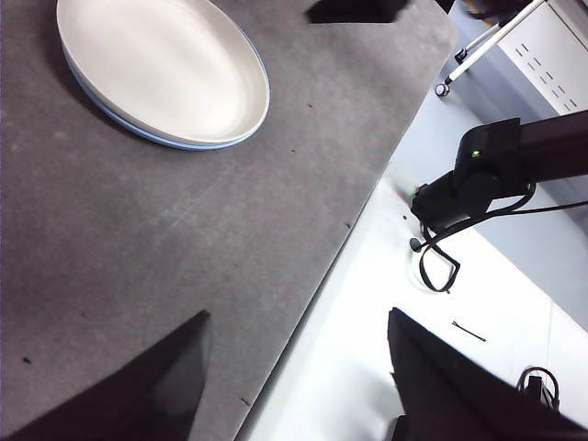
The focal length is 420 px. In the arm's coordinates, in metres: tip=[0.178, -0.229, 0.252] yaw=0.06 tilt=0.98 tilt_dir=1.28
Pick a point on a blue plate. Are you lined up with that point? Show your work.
Blue plate: pixel (197, 144)
Spot straight below the gripper: (154, 411)
Offset right in the image ≈ -0.005 m (measured in the arm's xy plane; from this camera angle, the point appears right of the landing spot)
Offset up in the image ≈ 0.225 m
Image right, in the arm's axes = (cos(yaw), sin(yaw)) = (cos(0.06), sin(0.06)) = (0.998, 0.060)
Image up, in the arm's axes = (-sin(yaw), cos(yaw)) = (-0.060, 0.998)
Move = offset right * image right + offset up * image up = -0.005 * (0.998, 0.060) + 0.225 * (-0.060, 0.998) = (-0.018, 0.224) m
Goal = tip + move = (0.178, -0.229) + (-0.018, 0.224) = (0.160, -0.005) m
Distance to move = sqrt((-0.018)^2 + 0.224^2) = 0.225 m
Lined up (within 0.02 m)? 0.225 >= 0.02, so no
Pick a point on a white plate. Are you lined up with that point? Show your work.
White plate: pixel (165, 69)
Spot straight below the gripper: (154, 411)
Offset right in the image ≈ -0.047 m (measured in the arm's xy plane; from this camera angle, the point appears right of the landing spot)
Offset up in the image ≈ 0.308 m
Image right, in the arm's axes = (cos(yaw), sin(yaw)) = (cos(0.06), sin(0.06)) = (0.998, 0.060)
Image up, in the arm's axes = (-sin(yaw), cos(yaw)) = (-0.060, 0.998)
Move = offset right * image right + offset up * image up = -0.047 * (0.998, 0.060) + 0.308 * (-0.060, 0.998) = (-0.065, 0.305) m
Goal = tip + move = (0.178, -0.229) + (-0.065, 0.305) = (0.113, 0.076) m
Distance to move = sqrt((-0.065)^2 + 0.305^2) = 0.312 m
Lined up (within 0.02 m)? 0.312 >= 0.02, so no
